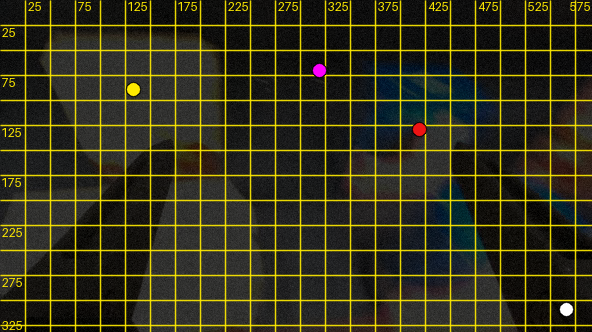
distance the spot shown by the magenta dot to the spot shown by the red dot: 23.0 cm
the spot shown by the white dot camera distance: 7.4 cm
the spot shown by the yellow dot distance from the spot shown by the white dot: 30.2 cm
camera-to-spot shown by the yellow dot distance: 29.1 cm
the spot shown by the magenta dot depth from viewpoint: 53.8 cm
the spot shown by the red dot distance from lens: 35.3 cm
